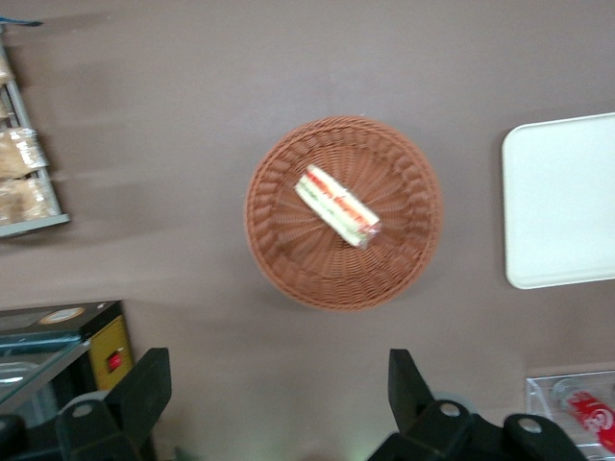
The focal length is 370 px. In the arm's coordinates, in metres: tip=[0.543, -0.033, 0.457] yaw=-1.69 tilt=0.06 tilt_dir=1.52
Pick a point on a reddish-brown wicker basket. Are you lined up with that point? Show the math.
Reddish-brown wicker basket: at (308, 261)
Going straight down, the gripper lands at: (316, 221)
Gap right in the image ≈ -0.012 m
Gap up in the image ≈ -0.066 m
Image right, in the arm's axes = (cos(yaw), sin(yaw)) = (cos(-1.69), sin(-1.69)) = (-0.119, -0.993)
Image up, in the arm's axes = (-sin(yaw), cos(yaw)) = (0.993, -0.119)
Move = gap right × image right + gap up × image up = -0.012 × (-0.119, -0.993) + (-0.066) × (0.993, -0.119) = (-0.064, 0.020) m
Goal = tip + move = (0.543, -0.033) + (-0.064, 0.020) = (0.479, -0.013) m
Distance to move = √((-0.064)² + 0.020²) = 0.067 m
Lined up (within 0.02 m)? 0.067 ≥ 0.02, so no
